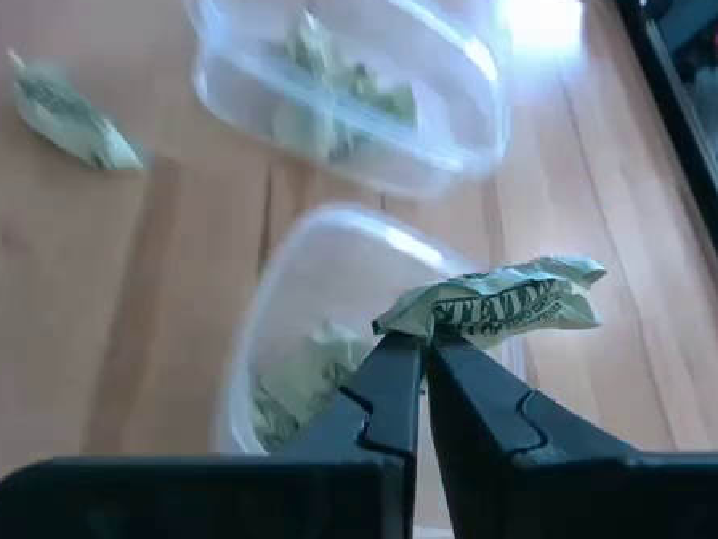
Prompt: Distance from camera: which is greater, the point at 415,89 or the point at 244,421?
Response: point at 415,89

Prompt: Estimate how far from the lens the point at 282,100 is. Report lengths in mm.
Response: 192

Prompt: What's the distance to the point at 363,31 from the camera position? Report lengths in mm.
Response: 276

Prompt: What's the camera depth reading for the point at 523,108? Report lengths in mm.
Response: 351

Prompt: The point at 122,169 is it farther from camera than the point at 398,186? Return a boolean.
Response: False

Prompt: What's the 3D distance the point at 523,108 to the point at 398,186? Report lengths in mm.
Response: 157

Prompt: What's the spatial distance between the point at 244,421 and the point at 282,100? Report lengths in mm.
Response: 112

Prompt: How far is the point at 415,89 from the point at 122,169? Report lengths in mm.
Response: 164

